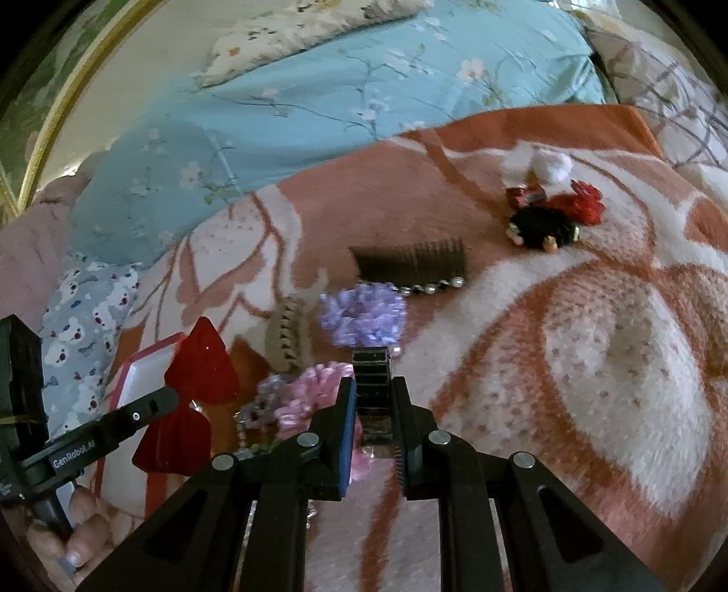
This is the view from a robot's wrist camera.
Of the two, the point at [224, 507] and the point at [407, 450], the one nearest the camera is the point at [224, 507].
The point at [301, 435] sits 7.9 centimetres from the camera.
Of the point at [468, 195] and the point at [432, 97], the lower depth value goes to the point at [468, 195].
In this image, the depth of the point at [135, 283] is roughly 53.7 centimetres.
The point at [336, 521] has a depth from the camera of 14.6 centimetres.
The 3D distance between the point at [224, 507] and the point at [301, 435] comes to 3.5 centimetres.
